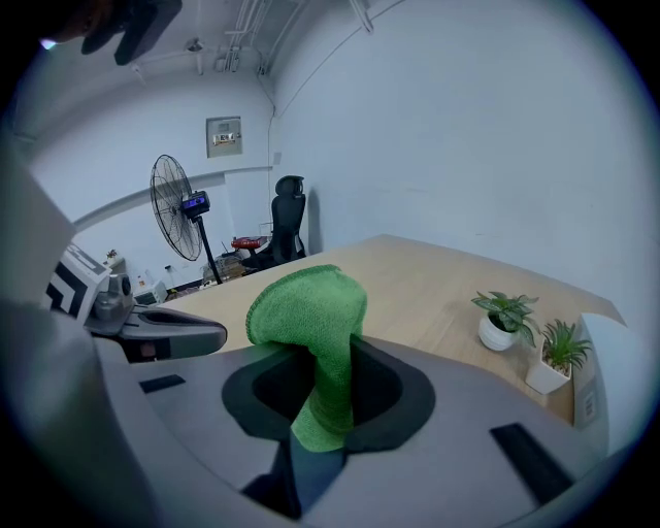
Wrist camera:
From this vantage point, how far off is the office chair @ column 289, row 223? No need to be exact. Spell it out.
one thousand three hundred fifty-two millimetres
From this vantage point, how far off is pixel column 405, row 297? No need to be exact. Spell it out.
two hundred ninety-five millimetres
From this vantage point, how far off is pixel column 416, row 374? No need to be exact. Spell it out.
fifty-two millimetres
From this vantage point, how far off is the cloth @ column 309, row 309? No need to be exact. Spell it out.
eighty-three millimetres
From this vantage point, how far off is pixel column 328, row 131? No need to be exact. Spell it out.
one thousand eight millimetres
